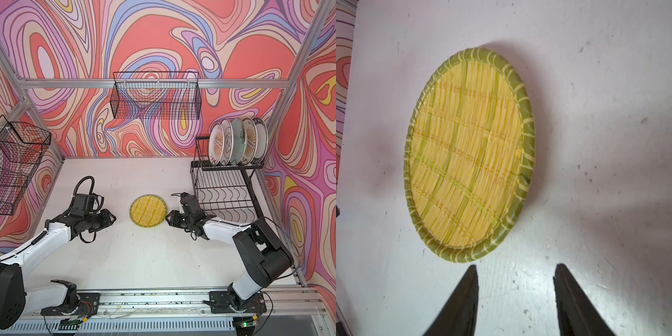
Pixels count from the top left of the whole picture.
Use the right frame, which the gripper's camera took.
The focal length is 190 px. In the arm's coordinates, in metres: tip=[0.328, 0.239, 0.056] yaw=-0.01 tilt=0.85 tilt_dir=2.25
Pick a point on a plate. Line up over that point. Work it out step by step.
Plate: at (467, 154)
Where the gripper would land: (561, 255)
Gap right in the image ≈ -0.091 m
Gap up in the image ≈ 0.077 m
Image right, in the arm's axes = (cos(yaw), sin(yaw)) = (cos(-0.01), sin(-0.01)) = (1.000, -0.010)
Image up, in the arm's axes = (-sin(yaw), cos(yaw)) = (0.010, 1.000)
Move = gap right × image right + gap up × image up = -0.091 × (1.000, -0.010) + 0.077 × (0.010, 1.000) = (-0.090, 0.078) m
Goal = tip + move = (0.328, 0.239) + (-0.090, 0.078) = (0.238, 0.317) m
Distance to move = √((-0.090)² + 0.078²) = 0.119 m
Lined up already (within 0.02 m)? 0.119 ≥ 0.02, so no
